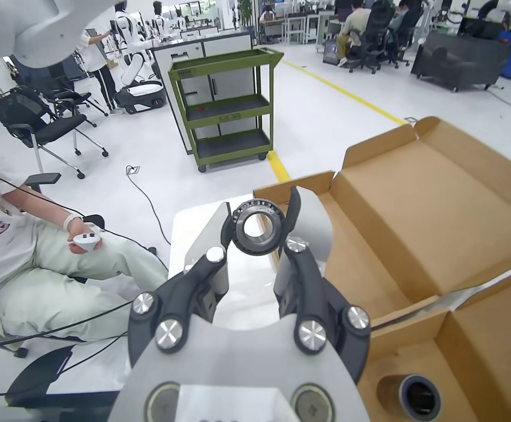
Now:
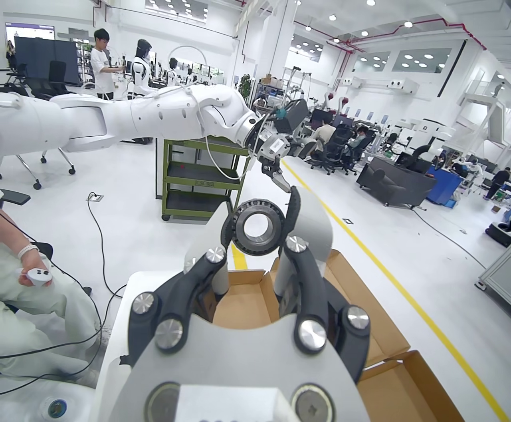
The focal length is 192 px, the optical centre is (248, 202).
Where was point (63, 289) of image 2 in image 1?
[117, 248]
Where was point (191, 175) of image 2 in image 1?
[212, 113]
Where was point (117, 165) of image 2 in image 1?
[143, 134]
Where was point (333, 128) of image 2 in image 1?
[368, 11]
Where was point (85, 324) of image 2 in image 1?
[154, 277]
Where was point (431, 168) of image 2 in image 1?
[503, 30]
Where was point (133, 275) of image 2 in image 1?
[176, 216]
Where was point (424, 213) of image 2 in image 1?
[503, 92]
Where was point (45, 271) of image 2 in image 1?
[91, 234]
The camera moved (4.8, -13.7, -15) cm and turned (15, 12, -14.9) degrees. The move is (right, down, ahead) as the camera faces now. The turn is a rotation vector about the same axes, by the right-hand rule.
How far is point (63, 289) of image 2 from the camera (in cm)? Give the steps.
Match in image 1: (117, 248)
Lens distortion: too large to triangulate
Estimated depth ≈ 61.9 cm
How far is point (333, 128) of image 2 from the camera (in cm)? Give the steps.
Match in image 1: (368, 11)
Lens distortion: too large to triangulate
Estimated depth ≈ 357.2 cm
